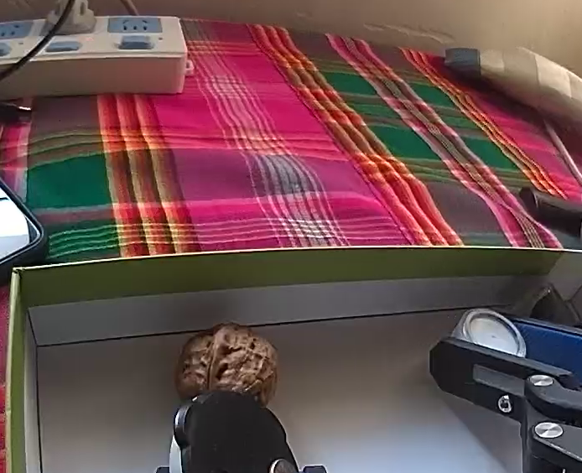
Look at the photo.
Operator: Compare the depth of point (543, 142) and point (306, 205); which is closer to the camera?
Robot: point (306, 205)
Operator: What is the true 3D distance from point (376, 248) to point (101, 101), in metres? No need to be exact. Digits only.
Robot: 0.18
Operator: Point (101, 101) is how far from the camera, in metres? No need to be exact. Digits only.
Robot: 0.27
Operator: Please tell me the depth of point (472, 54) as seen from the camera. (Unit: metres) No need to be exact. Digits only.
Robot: 0.44
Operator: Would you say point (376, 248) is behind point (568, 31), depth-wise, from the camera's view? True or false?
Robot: false
